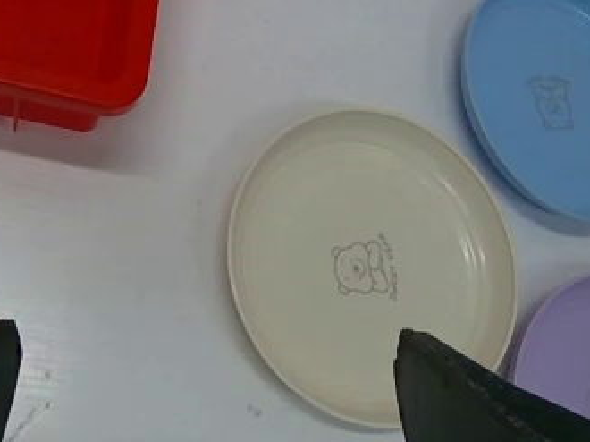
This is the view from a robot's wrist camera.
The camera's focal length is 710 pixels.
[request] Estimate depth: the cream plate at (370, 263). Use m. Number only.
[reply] 0.452
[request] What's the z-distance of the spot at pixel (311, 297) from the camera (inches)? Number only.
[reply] 16.9
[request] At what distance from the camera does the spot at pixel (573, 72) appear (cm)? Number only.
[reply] 56.8
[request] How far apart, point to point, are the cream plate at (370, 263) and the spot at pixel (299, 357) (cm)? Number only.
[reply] 7.9
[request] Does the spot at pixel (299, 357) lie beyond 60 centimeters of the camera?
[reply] nope
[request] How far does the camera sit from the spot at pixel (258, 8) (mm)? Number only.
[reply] 471
